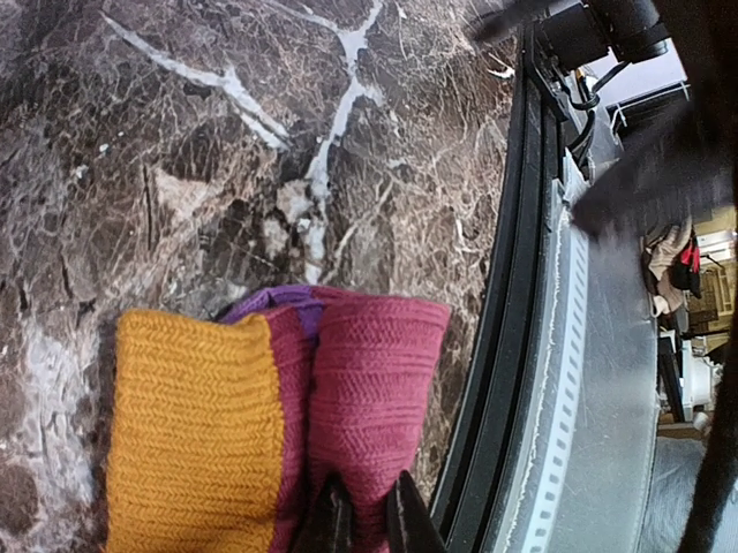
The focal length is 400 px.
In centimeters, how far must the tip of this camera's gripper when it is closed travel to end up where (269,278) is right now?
6.0

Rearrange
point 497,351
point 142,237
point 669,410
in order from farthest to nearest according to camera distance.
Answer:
point 669,410 > point 497,351 > point 142,237

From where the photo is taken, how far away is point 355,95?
0.141 metres

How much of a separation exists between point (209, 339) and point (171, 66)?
0.079 meters

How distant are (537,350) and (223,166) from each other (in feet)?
0.591

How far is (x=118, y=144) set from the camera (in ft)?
0.271

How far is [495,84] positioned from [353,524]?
259 mm

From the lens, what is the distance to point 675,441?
0.735 meters

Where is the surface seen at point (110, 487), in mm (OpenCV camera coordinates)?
(-51, 43, 63)

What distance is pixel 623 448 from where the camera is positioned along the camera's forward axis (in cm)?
30.4

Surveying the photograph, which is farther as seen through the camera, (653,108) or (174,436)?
(653,108)

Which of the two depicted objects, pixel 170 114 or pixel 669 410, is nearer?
pixel 170 114

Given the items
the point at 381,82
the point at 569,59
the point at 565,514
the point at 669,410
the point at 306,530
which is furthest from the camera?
the point at 669,410

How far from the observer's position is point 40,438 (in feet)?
0.200

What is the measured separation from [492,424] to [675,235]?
0.514 metres

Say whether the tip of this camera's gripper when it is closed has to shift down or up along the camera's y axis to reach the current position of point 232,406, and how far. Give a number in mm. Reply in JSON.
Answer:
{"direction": "up", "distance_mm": 25}

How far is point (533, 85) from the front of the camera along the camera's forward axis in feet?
0.954

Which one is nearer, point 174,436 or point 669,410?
point 174,436

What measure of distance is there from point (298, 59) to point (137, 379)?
0.380 feet

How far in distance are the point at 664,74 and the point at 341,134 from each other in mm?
677

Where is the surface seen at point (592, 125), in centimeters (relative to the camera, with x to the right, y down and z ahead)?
(25.0, -16.5, 35.4)

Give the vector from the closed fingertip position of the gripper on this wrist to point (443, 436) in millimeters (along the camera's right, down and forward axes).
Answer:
(30, 9, 51)

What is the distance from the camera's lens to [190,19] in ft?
0.326

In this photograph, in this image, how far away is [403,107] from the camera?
15.9cm

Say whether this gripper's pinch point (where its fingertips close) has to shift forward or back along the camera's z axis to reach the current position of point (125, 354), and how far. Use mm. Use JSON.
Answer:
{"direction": "back", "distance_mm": 21}

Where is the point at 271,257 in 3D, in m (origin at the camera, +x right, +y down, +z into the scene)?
(-0.024, -0.006, 0.108)

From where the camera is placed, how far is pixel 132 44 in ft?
0.283
